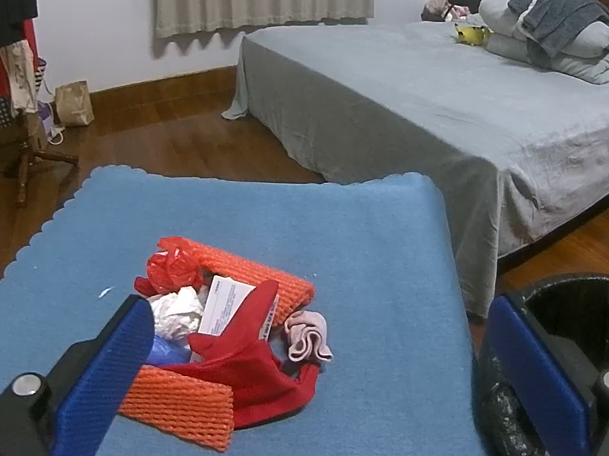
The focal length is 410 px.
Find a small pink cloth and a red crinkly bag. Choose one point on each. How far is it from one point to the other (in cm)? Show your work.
Small pink cloth: pixel (307, 335), depth ≈ 34.4 cm
Red crinkly bag: pixel (170, 261), depth ≈ 37.6 cm
Difference in the image plane ≈ 14.5 cm
Depth difference = 37.6 - 34.4 = 3.2 cm
Distance = sqrt(difference in the image plane^2 + depth difference^2) = sqrt(14.5^2 + 3.2^2) = 14.8 cm
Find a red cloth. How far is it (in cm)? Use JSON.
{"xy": [253, 379], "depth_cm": 29.1}
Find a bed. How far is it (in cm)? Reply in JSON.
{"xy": [456, 110], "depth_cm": 108.1}
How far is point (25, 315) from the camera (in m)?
0.380
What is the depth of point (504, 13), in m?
1.766
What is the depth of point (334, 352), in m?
0.379
